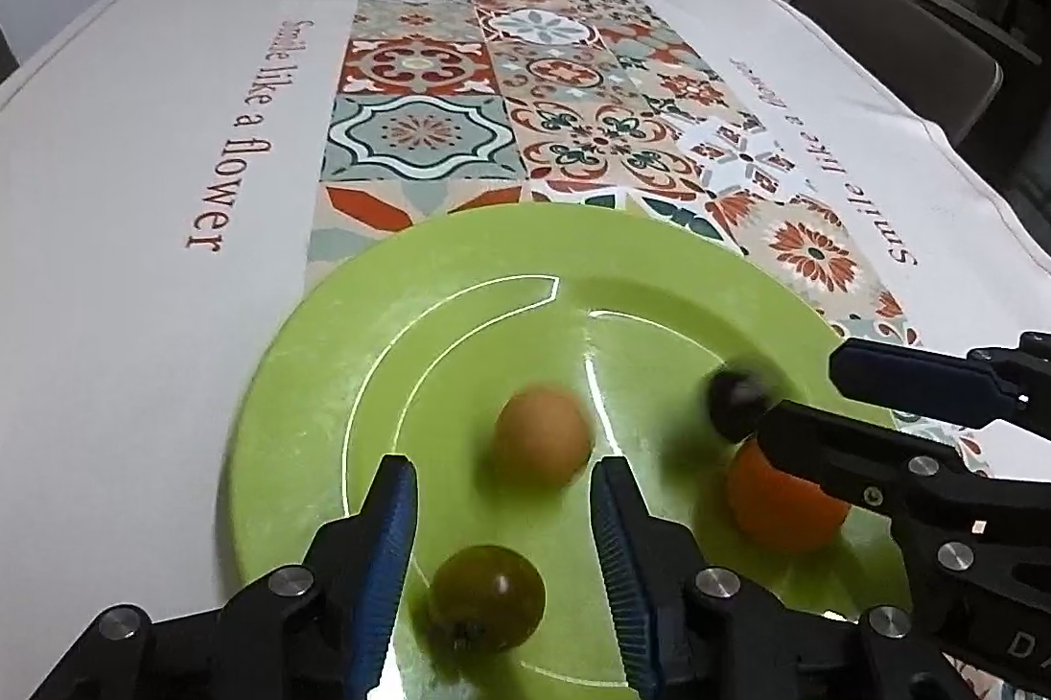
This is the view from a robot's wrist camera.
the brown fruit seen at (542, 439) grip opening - 1.1 inches
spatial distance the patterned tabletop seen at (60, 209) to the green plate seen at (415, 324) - 8.0 inches
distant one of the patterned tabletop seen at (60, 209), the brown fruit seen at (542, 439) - the patterned tabletop
